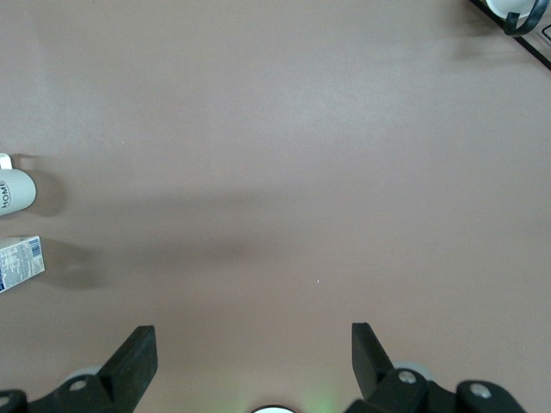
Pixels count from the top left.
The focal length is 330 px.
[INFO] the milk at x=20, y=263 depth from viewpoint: 57.0cm
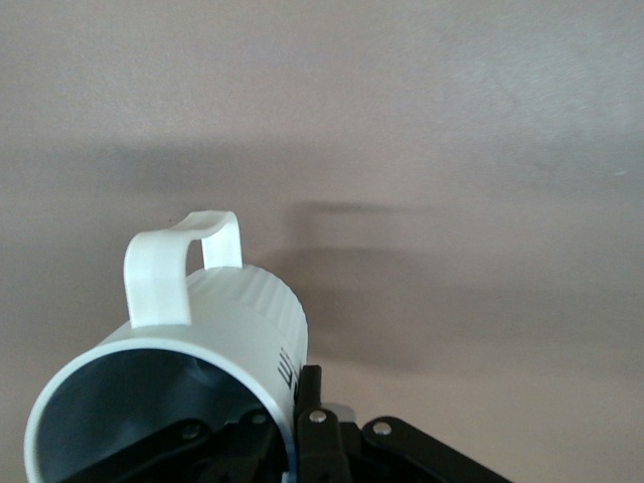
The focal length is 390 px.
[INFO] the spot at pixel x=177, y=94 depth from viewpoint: 22.1cm
